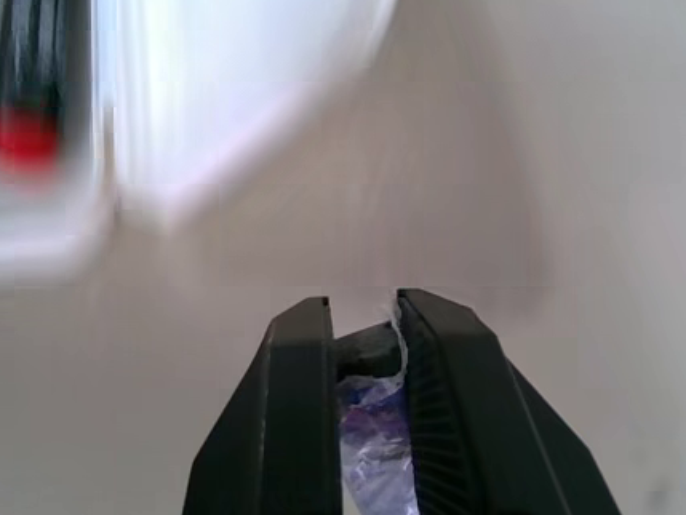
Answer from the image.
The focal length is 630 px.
farther of the spot at [123, 128] and the spot at [303, 408]: The spot at [123, 128].
estimated depth of the spot at [474, 339]: 7.9 cm.
the spot at [594, 471] z-depth: 6.5 cm.
the spot at [576, 453] depth estimate: 6.7 cm.
depth order the spot at [301, 336] vs the spot at [11, 111] - farther: The spot at [11, 111].
